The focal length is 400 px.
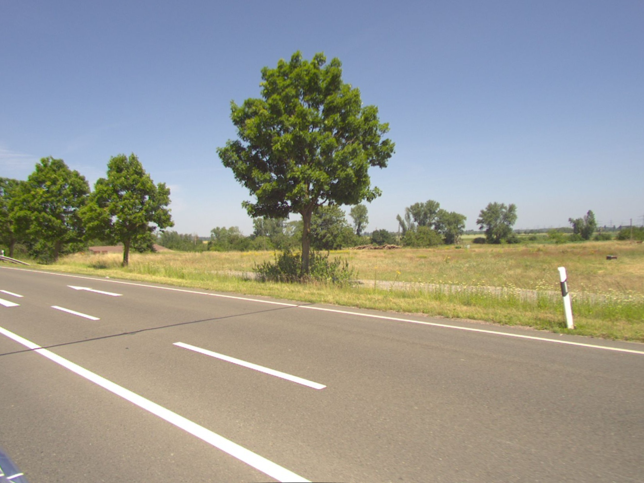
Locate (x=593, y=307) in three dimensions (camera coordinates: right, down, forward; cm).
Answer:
(559, 133, 861)

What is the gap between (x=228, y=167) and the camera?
50.6 feet

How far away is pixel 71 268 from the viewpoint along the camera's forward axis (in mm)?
26989

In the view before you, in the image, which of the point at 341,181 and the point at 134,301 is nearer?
the point at 134,301

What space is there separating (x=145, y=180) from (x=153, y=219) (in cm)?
253

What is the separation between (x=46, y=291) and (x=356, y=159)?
37.8 feet

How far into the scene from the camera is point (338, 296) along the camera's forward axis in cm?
1128

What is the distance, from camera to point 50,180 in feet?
109

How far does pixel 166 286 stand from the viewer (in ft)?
48.4

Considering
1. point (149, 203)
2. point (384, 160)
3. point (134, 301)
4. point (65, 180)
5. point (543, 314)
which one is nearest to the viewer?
point (543, 314)

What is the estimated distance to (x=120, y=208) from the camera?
23635 mm

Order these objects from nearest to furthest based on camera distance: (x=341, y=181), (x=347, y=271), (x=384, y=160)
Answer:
(x=341, y=181) < (x=347, y=271) < (x=384, y=160)

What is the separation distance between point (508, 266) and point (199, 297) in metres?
21.6

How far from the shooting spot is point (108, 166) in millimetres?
24812

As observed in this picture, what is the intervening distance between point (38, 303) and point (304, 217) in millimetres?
8876

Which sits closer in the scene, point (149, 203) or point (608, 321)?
point (608, 321)

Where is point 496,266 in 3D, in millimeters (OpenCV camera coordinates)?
(11629, 1602, 27470)

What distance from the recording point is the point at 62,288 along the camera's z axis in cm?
1405

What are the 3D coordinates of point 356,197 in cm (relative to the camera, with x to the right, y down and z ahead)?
(124, -155, 1466)

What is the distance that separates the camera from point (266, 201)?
14100 mm

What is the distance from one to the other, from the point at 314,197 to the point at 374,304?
6.10 meters

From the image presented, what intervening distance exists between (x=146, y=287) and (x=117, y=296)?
2.83 meters

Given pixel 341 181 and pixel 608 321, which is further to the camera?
pixel 341 181
